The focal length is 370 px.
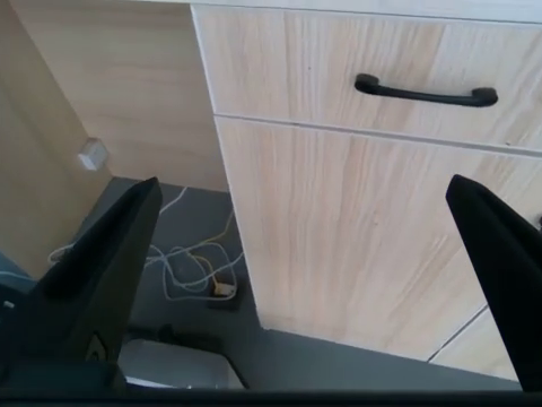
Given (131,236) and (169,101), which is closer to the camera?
(131,236)

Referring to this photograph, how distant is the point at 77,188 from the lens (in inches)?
51.87

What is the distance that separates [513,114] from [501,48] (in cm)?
7.9

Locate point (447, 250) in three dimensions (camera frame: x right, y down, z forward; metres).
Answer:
(0.277, 0.074, 0.576)

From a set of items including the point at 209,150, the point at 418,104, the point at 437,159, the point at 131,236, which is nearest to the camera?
the point at 131,236

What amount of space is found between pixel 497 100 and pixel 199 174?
45.62 inches

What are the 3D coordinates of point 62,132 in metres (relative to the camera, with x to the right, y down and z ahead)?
(-0.675, -0.229, 1.212)

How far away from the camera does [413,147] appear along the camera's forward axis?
414mm

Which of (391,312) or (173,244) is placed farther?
(173,244)

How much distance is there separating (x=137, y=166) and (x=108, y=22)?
59.5 centimetres

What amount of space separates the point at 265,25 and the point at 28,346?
1.062 feet

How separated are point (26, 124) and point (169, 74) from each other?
0.449 meters

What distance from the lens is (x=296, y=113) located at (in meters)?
0.407

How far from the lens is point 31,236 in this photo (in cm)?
115.8

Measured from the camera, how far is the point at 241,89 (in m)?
0.395

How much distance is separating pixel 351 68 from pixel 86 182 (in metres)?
1.256

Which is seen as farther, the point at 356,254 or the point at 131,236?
the point at 356,254

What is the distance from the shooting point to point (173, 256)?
128.7 centimetres

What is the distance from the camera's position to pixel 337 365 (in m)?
1.063

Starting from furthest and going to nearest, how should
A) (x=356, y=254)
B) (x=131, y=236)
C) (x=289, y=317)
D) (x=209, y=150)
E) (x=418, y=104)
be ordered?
(x=209, y=150) → (x=289, y=317) → (x=356, y=254) → (x=418, y=104) → (x=131, y=236)

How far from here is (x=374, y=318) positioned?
0.875m

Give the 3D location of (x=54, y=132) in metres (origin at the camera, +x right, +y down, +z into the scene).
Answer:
(-0.683, -0.223, 1.182)

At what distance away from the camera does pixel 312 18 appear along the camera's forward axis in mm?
315
